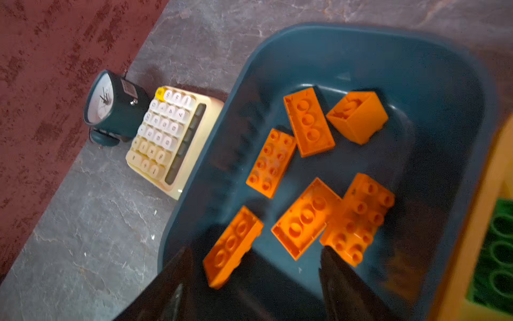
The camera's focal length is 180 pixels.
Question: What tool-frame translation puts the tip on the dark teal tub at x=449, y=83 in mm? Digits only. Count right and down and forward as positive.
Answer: [+124, -76, +60]

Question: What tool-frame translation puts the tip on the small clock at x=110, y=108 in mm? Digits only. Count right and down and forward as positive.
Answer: [-193, -35, +178]

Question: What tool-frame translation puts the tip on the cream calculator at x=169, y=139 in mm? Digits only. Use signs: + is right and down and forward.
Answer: [-109, -4, +153]

